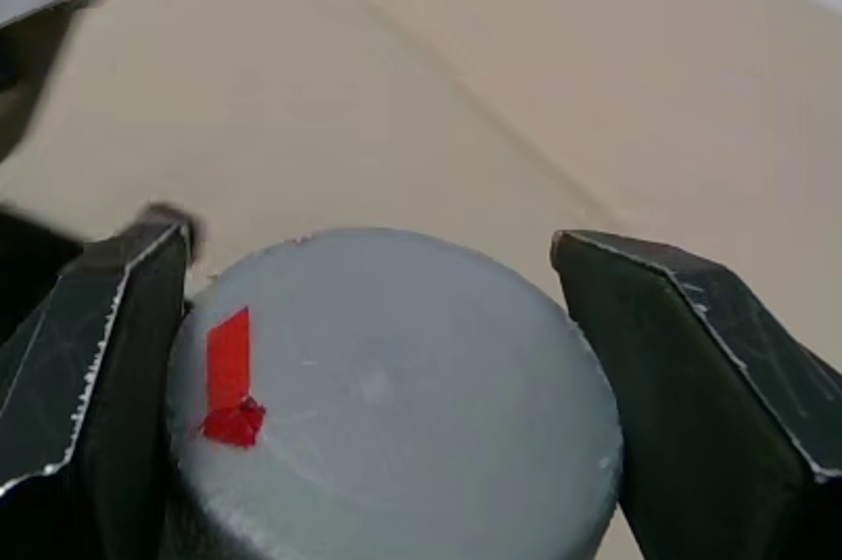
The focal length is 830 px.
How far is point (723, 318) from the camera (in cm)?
7.1
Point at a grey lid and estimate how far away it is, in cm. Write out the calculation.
Location: (431, 467)
Opposite edges: (172, 361), (616, 472)
Size in the image = √((616 − 172)² + (472 − 361)²) = 458 px
Real size ≈ 4.4 cm
Depth = focal length × real size ÷ size in the image = 830 × 4.4 ÷ 458 = 8.0 cm
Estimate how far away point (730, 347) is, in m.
0.07
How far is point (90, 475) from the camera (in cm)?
6.0
